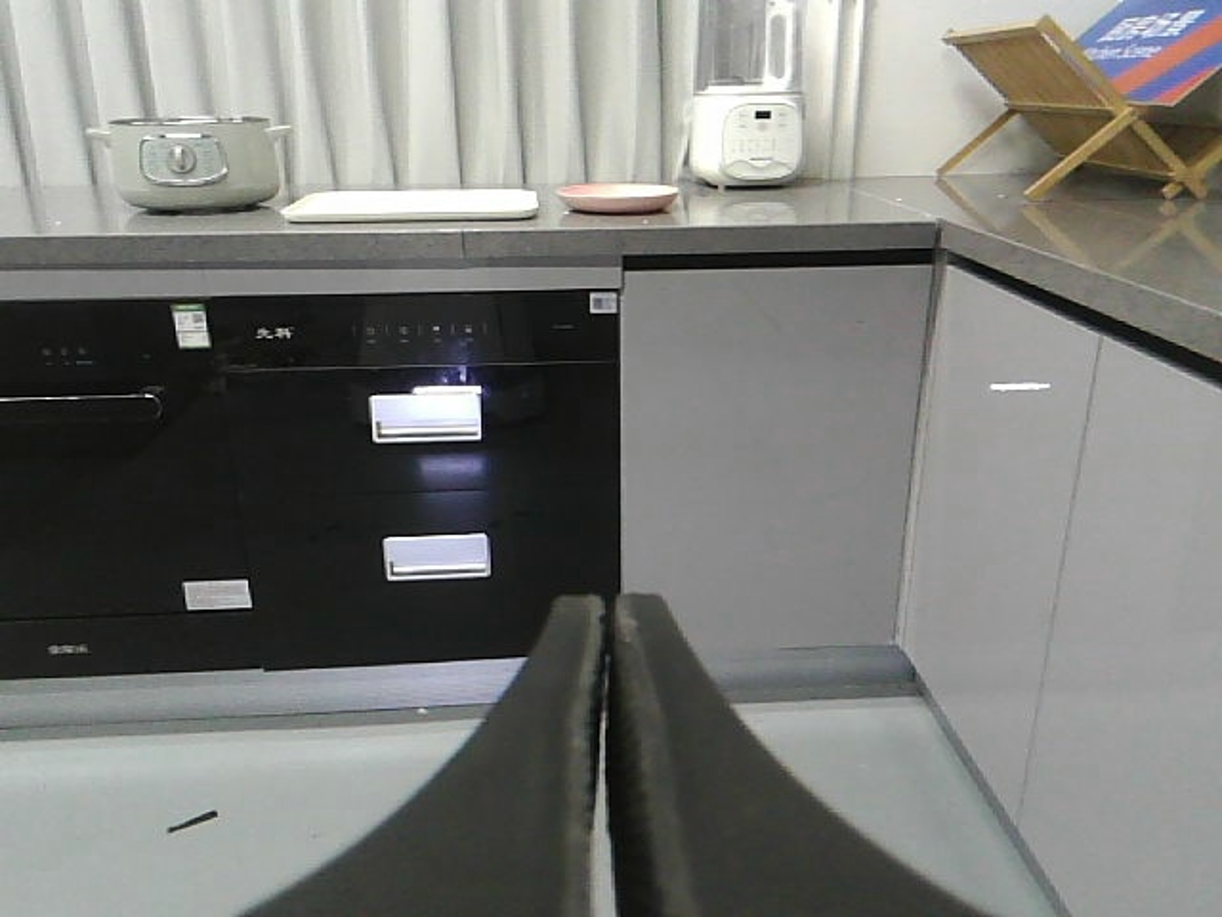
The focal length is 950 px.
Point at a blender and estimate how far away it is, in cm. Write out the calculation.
Location: (749, 58)
Endpoints: (695, 93), (800, 93)
Apparent span = 800 − 695 = 105 px
Actual span ≈ 18.9 cm
Depth = focal length × actual span ÷ apparent span = 950 × 18.9 ÷ 105 = 171.0 cm
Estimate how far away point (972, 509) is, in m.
1.299
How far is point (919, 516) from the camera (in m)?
1.503
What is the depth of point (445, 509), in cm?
148.5
